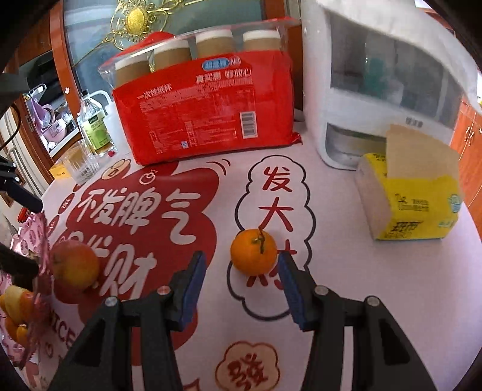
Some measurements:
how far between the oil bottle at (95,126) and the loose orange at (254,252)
about 0.500 m
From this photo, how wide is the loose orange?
about 0.039 m
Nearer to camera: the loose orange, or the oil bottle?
the loose orange
